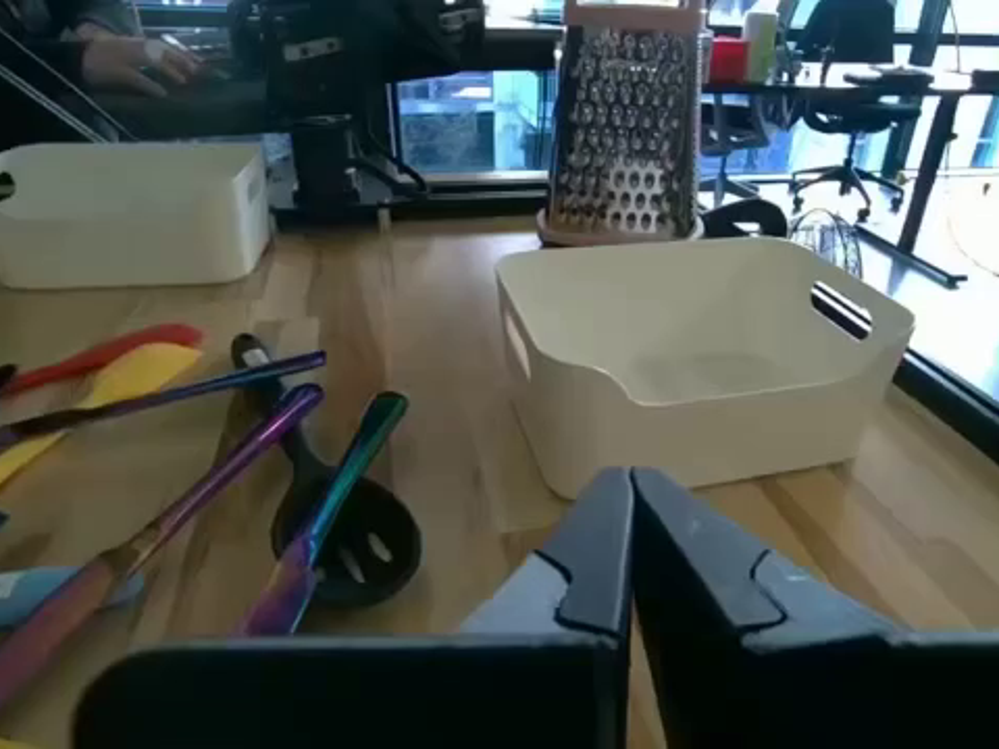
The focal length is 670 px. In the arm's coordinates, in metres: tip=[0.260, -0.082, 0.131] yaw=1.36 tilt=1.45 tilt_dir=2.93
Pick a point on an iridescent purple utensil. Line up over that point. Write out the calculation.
Iridescent purple utensil: pixel (11, 662)
Spot straight below the gripper: below the image
Offset right in the image ~ -0.194 m
Offset up in the image ~ 0.062 m
Image right, in the arm's axes = (cos(yaw), sin(yaw)) = (cos(1.36), sin(1.36)) = (0.209, 0.978)
Image up, in the arm's axes = (-sin(yaw), cos(yaw)) = (-0.978, 0.209)
Move = offset right * image right + offset up * image up = -0.194 * (0.209, 0.978) + 0.062 * (-0.978, 0.209) = (-0.101, -0.177) m
New position = tip + move = (0.260, -0.082) + (-0.101, -0.177) = (0.159, -0.259) m
Length of the move = sqrt((-0.101)**2 + (-0.177)**2) = 0.204 m
Lined up before moving (within 0.02 m)? 0.204 >= 0.02, so no
